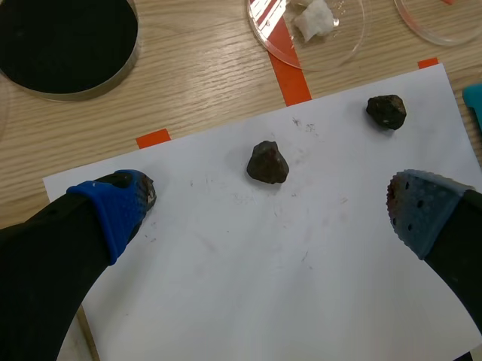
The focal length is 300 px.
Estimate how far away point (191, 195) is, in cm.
18.6
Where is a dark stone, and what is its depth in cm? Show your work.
Pixel: (267, 163)
Endpoints: (263, 181), (276, 143)
Size in pixels = sqrt((276 - 263)**2 + (181 - 143)**2) = 40 px
Physical size ~ 2.5 cm
Distance from the camera = focal length * physical size / size in pixels = 300 * 2.5 / 40 = 18.8 cm
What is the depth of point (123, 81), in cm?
18.6
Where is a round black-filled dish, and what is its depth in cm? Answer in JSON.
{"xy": [64, 37], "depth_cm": 17.7}
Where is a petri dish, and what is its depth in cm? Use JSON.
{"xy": [343, 45], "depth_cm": 21.8}
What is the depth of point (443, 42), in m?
0.236
